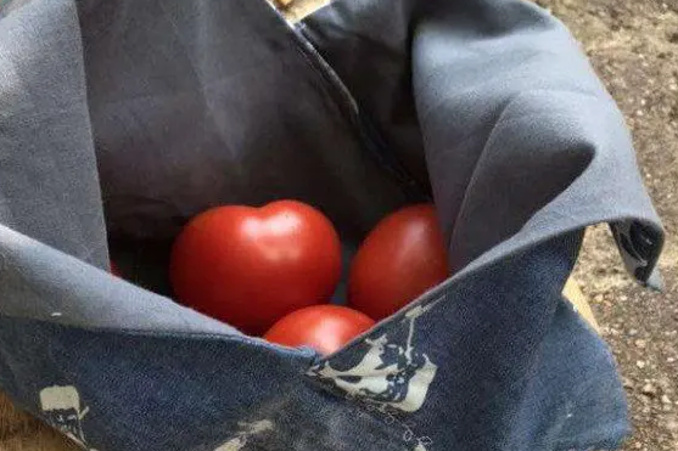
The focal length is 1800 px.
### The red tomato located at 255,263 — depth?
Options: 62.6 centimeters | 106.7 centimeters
62.6 centimeters

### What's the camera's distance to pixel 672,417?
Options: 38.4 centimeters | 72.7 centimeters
72.7 centimeters

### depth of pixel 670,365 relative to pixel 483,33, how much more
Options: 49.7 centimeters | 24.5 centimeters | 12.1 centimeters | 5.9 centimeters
12.1 centimeters

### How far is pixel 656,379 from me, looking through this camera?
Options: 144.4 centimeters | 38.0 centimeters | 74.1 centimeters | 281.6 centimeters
74.1 centimeters

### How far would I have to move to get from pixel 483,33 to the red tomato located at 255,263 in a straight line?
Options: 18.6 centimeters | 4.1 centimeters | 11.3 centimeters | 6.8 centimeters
11.3 centimeters

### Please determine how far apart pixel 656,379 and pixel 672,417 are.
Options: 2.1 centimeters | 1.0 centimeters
2.1 centimeters

